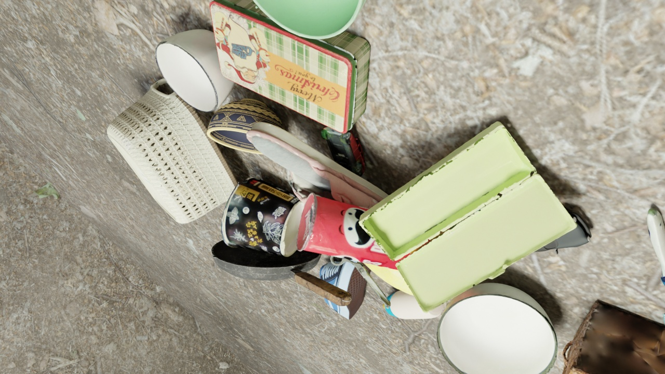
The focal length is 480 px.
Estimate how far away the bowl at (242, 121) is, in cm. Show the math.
Endpoints: (213, 115), (261, 154)
Physical size: about 9.0 cm
Size in the image = sqrt((261 - 213)^2 + (154 - 115)^2) = 62 px
Depth = focal length * physical size / size in the image = 480 * 9.0 / 62 = 69.7 cm
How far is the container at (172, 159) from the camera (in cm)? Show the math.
Endpoints: (137, 100), (217, 207)
Physical size: about 24.1 cm
Size in the image = sqrt((217 - 137)^2 + (207 - 100)^2) = 134 px
Depth = focal length * physical size / size in the image = 480 * 24.1 / 134 = 86.3 cm
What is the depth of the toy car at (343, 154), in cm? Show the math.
Endpoints: (323, 129), (362, 175)
Physical size: about 8.1 cm
Size in the image = sqrt((362 - 323)^2 + (175 - 129)^2) = 60 px
Depth = focal length * physical size / size in the image = 480 * 8.1 / 60 = 64.8 cm
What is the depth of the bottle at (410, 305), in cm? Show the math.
Endpoints: (387, 298), (441, 313)
Physical size: about 9.8 cm
Size in the image = sqrt((441 - 387)^2 + (313 - 298)^2) = 56 px
Depth = focal length * physical size / size in the image = 480 * 9.8 / 56 = 84.0 cm
